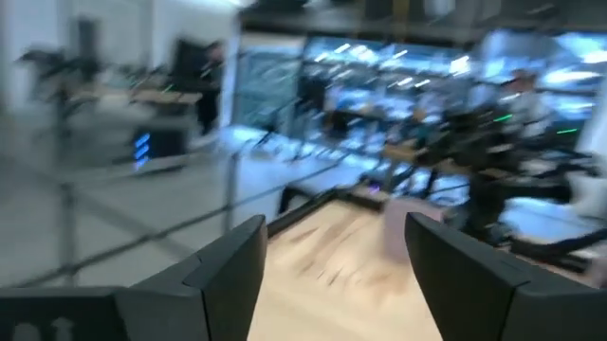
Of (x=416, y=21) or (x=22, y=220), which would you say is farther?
(x=416, y=21)

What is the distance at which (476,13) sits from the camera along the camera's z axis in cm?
376.9

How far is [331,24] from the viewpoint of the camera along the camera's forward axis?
14.422 feet

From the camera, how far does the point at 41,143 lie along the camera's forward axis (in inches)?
142.45

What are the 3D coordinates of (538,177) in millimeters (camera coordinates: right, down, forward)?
(557, 10, 731)

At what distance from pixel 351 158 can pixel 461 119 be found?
13.052ft

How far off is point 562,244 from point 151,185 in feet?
10.445

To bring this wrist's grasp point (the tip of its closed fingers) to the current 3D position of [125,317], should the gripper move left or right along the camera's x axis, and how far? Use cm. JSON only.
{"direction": "left", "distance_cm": 3.2}

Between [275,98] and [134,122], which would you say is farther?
[275,98]

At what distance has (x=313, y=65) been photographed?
454.6 centimetres

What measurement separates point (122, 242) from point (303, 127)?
3.215 meters

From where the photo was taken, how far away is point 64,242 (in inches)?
73.79

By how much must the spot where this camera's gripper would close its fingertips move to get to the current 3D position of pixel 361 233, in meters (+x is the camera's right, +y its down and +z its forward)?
(0.112, 0.114, 0.569)

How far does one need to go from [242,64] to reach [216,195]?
2691 mm

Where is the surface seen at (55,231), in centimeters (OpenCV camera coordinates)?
(-163.1, 37.8, 197.1)

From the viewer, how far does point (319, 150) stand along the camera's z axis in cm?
473.3

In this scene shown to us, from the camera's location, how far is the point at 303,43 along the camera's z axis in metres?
4.557

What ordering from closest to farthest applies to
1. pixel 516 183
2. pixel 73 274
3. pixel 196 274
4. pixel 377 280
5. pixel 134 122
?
1. pixel 196 274
2. pixel 377 280
3. pixel 516 183
4. pixel 73 274
5. pixel 134 122

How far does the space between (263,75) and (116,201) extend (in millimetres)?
3027

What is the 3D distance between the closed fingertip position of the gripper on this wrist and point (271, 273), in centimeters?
31.6

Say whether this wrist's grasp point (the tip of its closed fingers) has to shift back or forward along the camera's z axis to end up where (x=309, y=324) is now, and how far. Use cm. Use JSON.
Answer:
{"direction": "forward", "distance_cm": 21.2}

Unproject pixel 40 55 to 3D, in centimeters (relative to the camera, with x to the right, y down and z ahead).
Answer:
(-272.2, -120.8, 310.5)

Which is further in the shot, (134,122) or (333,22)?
(333,22)

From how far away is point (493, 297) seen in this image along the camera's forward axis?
0.207ft

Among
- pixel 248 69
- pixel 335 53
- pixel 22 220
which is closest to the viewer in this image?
pixel 22 220

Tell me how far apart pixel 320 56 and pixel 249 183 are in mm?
2199

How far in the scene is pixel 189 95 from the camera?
148.34 inches
